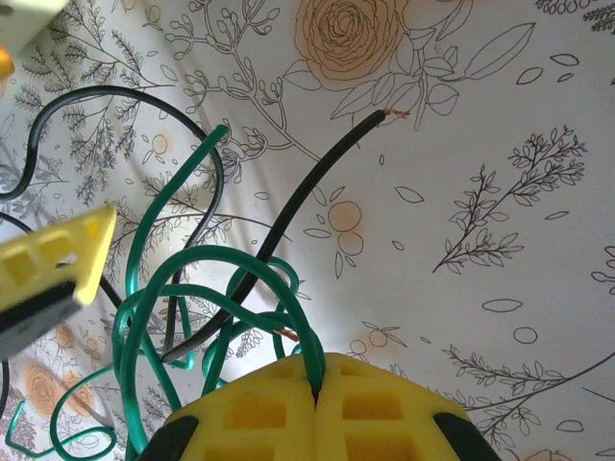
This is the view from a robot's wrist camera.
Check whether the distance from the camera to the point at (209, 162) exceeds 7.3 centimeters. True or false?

true

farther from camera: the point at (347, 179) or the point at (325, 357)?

point at (347, 179)

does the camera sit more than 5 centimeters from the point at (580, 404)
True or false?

true

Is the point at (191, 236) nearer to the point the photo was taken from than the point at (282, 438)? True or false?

false

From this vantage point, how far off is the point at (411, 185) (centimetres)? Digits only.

12.3

